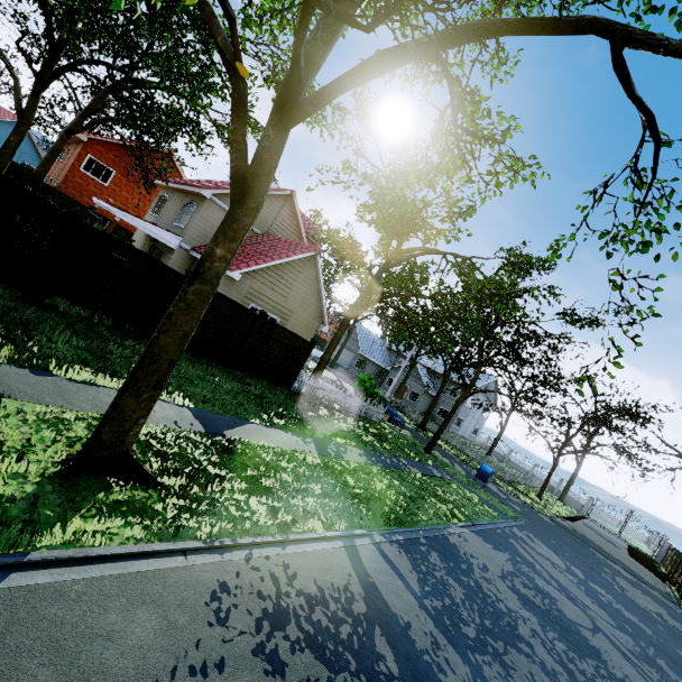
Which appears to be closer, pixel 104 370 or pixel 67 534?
pixel 67 534

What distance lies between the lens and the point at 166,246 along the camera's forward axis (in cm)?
2021

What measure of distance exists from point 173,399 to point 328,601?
5.33m

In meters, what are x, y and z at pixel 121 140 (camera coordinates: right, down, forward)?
(-17.30, -15.80, 28.55)

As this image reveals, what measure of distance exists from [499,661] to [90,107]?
34504 mm

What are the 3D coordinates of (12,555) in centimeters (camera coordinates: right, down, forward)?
(-294, 193, 327)

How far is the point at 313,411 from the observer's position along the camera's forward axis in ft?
47.0

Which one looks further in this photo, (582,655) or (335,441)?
(335,441)

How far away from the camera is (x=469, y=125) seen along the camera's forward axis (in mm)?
6460

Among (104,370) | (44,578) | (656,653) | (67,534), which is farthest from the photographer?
(656,653)

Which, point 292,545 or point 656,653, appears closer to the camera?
point 292,545

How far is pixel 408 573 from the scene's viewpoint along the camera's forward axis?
6881mm

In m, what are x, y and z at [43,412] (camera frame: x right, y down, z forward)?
(-4.35, 1.04, 5.31)

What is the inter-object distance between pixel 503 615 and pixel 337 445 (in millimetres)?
6258

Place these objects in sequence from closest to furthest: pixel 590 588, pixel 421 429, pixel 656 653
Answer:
1. pixel 656 653
2. pixel 590 588
3. pixel 421 429

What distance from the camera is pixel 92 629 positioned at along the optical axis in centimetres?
308

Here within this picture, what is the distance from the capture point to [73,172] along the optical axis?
27.7 meters

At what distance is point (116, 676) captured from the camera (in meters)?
2.85

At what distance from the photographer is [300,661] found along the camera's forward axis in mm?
3853

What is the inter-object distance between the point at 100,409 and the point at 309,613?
4.63m

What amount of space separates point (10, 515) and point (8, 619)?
1.15 m

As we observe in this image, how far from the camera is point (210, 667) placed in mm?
3297

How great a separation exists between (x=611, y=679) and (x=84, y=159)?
38.6 meters
